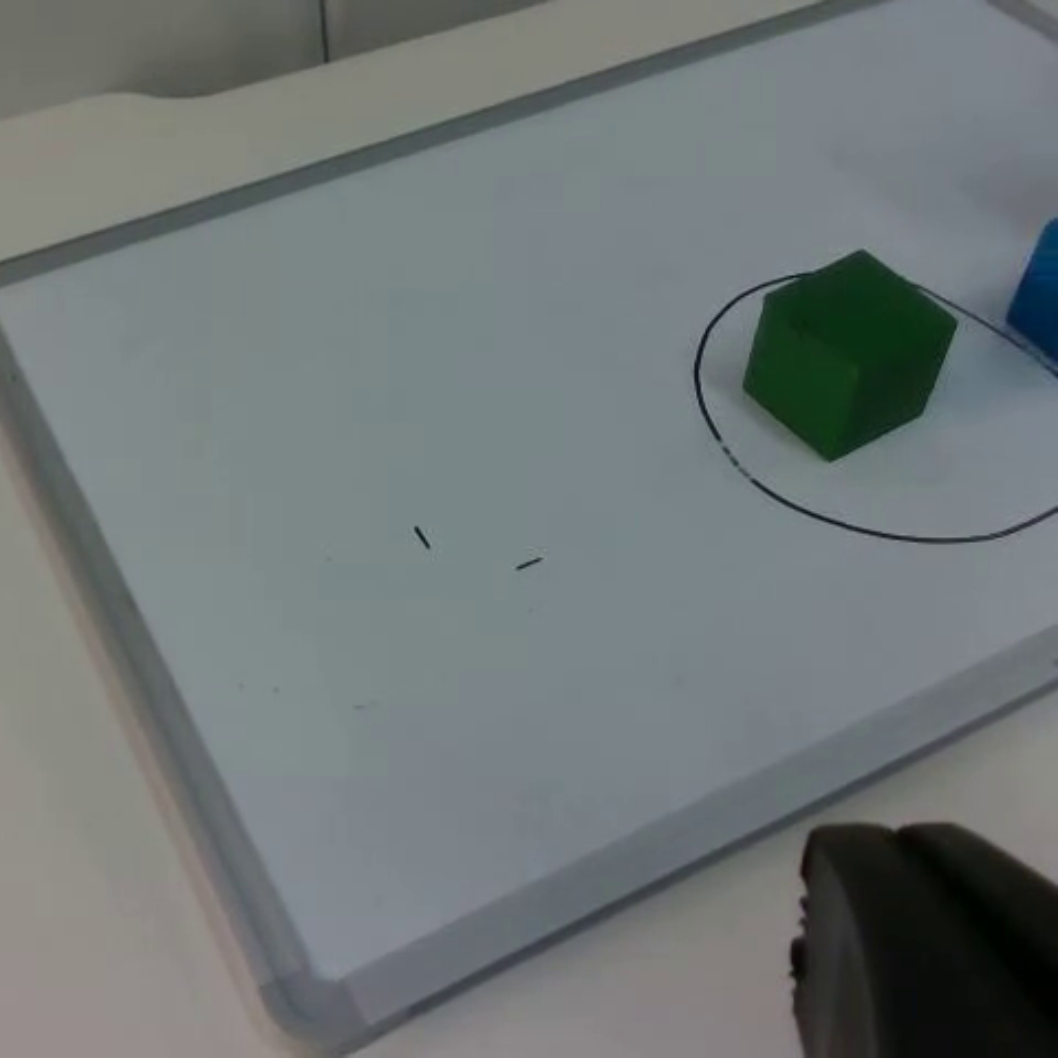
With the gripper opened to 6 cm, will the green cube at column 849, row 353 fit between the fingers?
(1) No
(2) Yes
(1)
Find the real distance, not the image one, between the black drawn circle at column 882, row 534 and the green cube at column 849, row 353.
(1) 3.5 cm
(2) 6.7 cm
(2)
